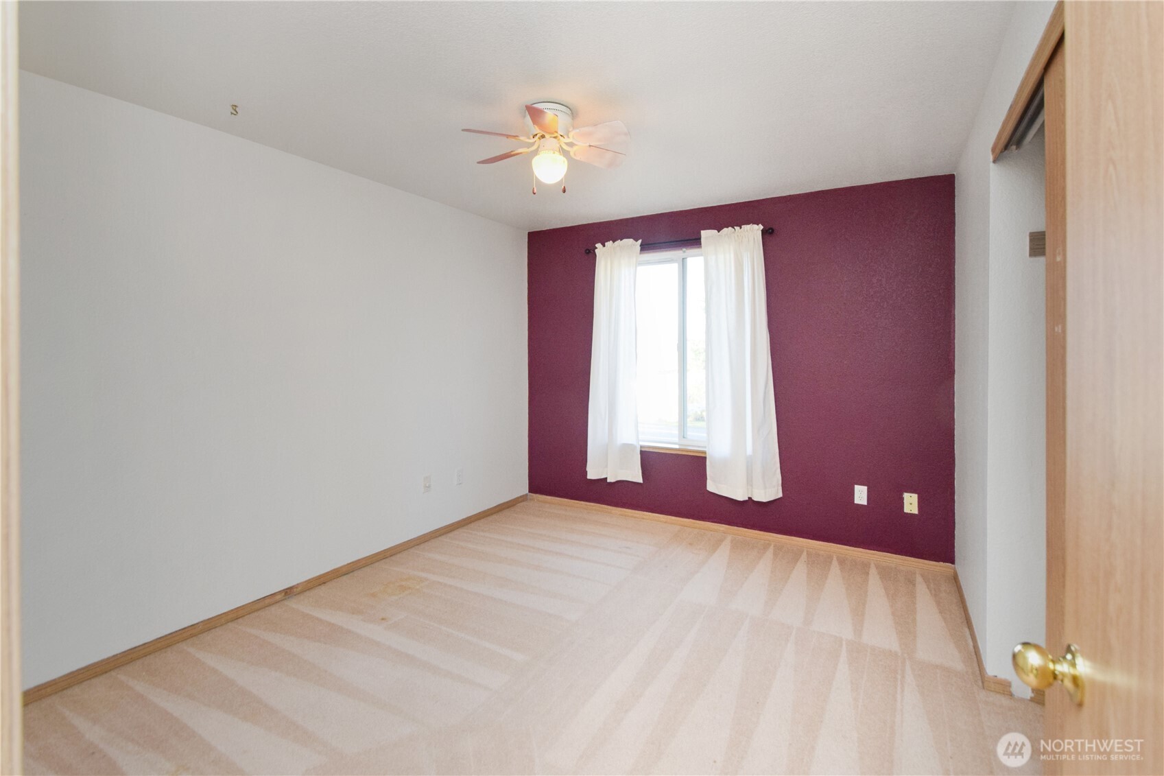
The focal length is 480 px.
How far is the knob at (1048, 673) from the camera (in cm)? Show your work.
Edges: (1013, 669), (1085, 669)
Real span ≈ 9.0 cm
Apparent span = 1085 - 1013 = 72 px
Depth = focal length × real span / apparent span = 480 × 9.0 / 72 = 60.0 cm
